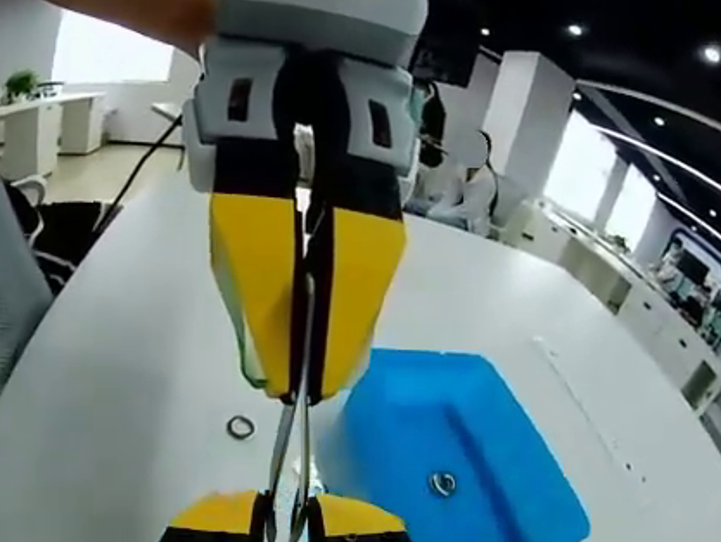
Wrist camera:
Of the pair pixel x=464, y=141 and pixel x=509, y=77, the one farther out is pixel x=509, y=77.
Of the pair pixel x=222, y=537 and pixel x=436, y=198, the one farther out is pixel x=436, y=198.
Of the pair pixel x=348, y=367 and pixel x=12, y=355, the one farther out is pixel x=12, y=355.
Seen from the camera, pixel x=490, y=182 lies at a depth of 2.4 meters.
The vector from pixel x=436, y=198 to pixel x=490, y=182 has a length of 0.4 meters.
